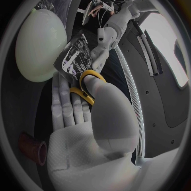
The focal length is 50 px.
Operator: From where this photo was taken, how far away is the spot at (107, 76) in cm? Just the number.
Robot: 110
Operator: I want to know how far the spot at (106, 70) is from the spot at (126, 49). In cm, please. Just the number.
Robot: 137
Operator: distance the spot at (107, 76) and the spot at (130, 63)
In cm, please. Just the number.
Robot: 103
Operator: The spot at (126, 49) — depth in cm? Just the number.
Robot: 151
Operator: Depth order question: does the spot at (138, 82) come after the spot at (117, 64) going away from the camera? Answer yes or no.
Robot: no
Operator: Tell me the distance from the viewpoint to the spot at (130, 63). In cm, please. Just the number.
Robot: 137
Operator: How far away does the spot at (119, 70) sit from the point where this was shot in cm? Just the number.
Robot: 145
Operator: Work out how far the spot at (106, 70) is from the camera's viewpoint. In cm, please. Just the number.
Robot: 115
